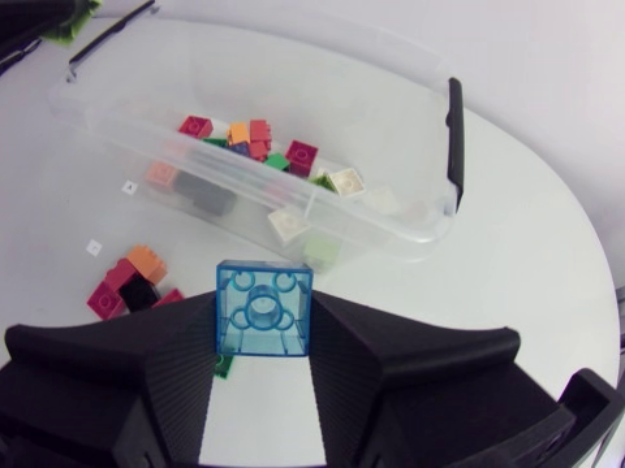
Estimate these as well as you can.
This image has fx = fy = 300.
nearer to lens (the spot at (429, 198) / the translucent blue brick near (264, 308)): The translucent blue brick near (264, 308).
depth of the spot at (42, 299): 228 millimeters.
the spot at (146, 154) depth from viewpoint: 138 millimeters.
